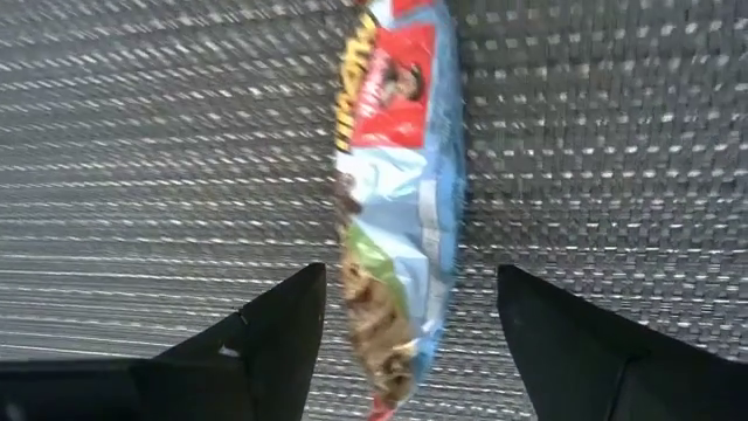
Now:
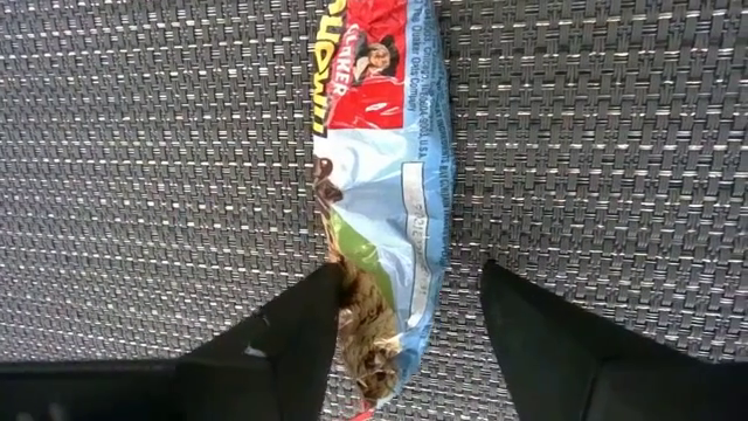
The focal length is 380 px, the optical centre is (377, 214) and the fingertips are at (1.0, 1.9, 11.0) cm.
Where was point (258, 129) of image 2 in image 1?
[279, 146]
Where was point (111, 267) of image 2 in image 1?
[110, 284]
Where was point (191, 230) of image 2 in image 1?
[193, 246]
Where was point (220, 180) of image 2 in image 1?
[232, 197]
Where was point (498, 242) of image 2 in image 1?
[518, 244]
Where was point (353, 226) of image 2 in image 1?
[372, 239]
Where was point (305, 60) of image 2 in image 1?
[330, 81]
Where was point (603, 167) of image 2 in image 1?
[615, 170]
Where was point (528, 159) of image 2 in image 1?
[544, 165]
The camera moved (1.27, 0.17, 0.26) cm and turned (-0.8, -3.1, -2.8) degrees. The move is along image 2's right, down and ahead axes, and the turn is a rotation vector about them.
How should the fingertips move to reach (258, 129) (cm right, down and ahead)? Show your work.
In image 1: (279, 146)
Lens distortion: small
Corrected for the turn = (279, 146) rotated by (0.8, 3.1, 2.8) degrees = (304, 137)
Shift in x = 304 - 258 = 46 px
Pixels from centre = 304 - 377 = -73 px
Depth = (focal length × move right - pixels from centre × move ahead) / shift = (380 × 1.27 - (-73) × 0.26) / 46 = (482.6 - (-18.98)) / 46 = 501.58 / 46 = 10.9 cm
Right of the camera = (x - centre x) × depth / focal length = (258 - 377) × 10.9 / 380 = -3.4 cm
Down from the camera = (y - centre y) × depth / focal length = (129 - 214) × 10.9 / 380 = -2.4 cm
Offset = (right, down, depth) - fingertips = (-3.4, -2.4, 10.9) - (1.0, 1.9, 11.0) = (-4.4, -4.3, -0.1) cm
Would closing now pinch that exact spot? no
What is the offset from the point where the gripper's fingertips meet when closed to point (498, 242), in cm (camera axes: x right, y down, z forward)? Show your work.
In image 1: (518, 244)
Lens distortion: small
Corrected for the turn = (518, 244) rotated by (0.8, 3.1, 2.8) degrees = (540, 247)
Shift in x = 540 - 498 = 42 px
Pixels from centre = 540 - 377 = 163 px
Depth = (focal length × move right - pixels from centre × move ahead) / shift = (380 × 1.27 - 163 × 0.26) / 42 = (482.6 - 42.38) / 42 = 440.22 / 42 = 10.5 cm
Right of the camera = (x - centre x) × depth / focal length = (498 - 377) × 10.5 / 380 = 3.3 cm
Down from the camera = (y - centre y) × depth / focal length = (242 - 214) × 10.5 / 380 = 0.8 cm
Offset = (right, down, depth) - fingertips = (3.3, 0.8, 10.5) - (1.0, 1.9, 11.0) = (2.3, -1.1, -0.5) cm
Would closing now pinch that exact spot? maybe
